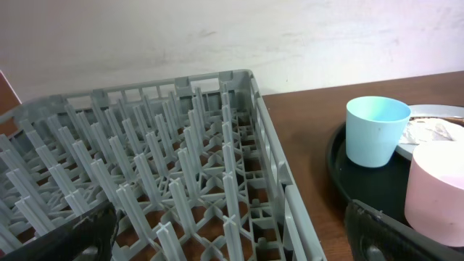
If you stood behind the camera looking the way it points, which hand would be on the side of the light-blue cup: left or right?
A) right
B) left
Answer: A) right
If one sentence says the light-blue cup is not left of centre and another says the light-blue cup is not right of centre, which sentence is wrong, the second or the first?
A) the second
B) the first
Answer: A) the second
